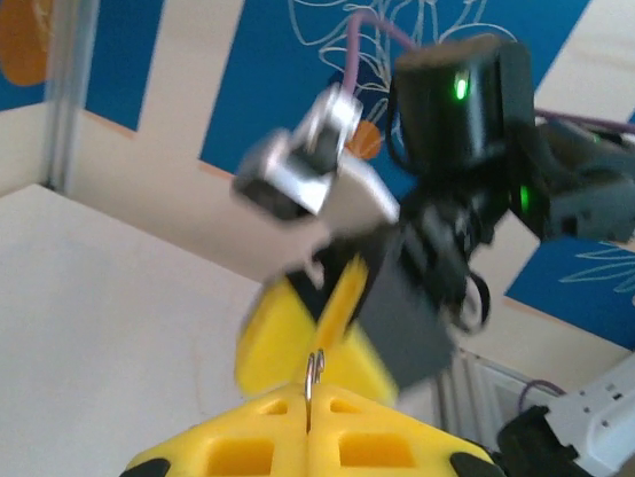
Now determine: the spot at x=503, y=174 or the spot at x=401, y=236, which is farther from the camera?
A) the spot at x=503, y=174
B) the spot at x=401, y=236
A)
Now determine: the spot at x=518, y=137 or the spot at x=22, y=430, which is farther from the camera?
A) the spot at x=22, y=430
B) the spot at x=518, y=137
A)
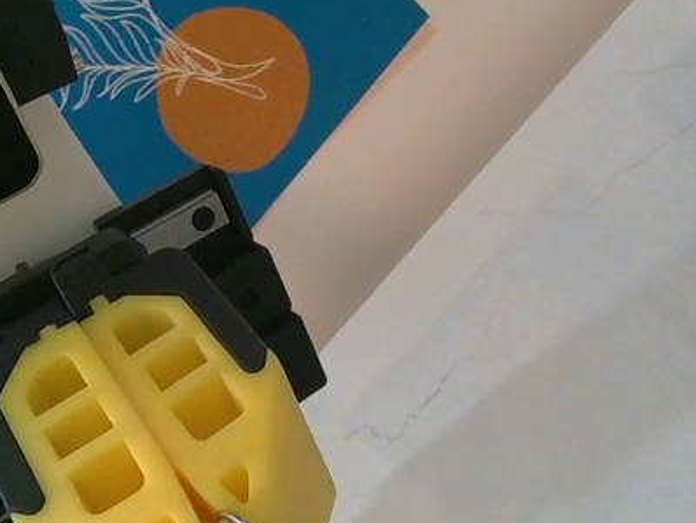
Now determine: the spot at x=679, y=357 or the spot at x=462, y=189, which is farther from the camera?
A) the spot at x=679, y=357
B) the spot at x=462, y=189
B)
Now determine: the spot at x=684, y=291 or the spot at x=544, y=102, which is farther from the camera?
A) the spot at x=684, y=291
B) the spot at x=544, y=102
B)
